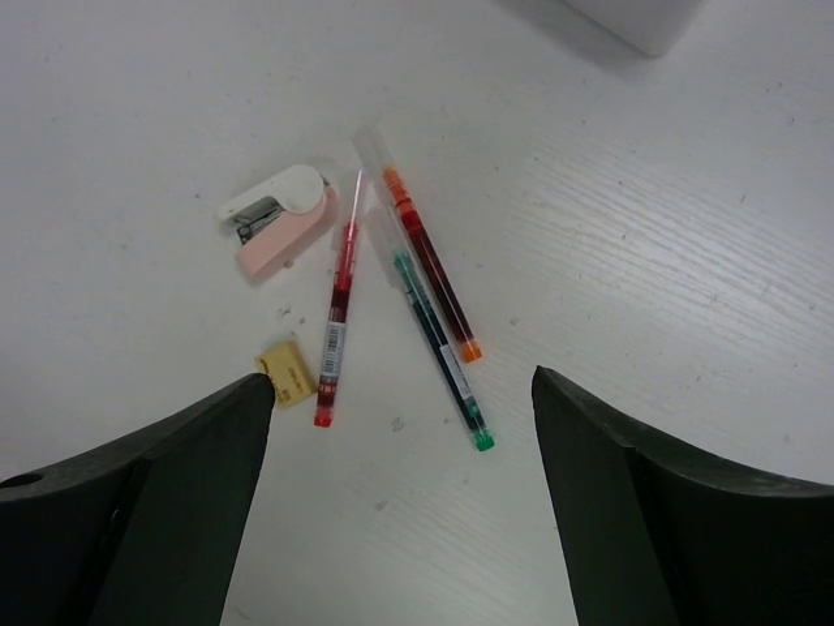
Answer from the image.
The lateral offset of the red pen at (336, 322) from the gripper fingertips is 3.9 cm left.
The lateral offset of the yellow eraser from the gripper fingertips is 6.9 cm left.
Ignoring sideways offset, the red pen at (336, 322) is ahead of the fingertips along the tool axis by 9.7 cm.
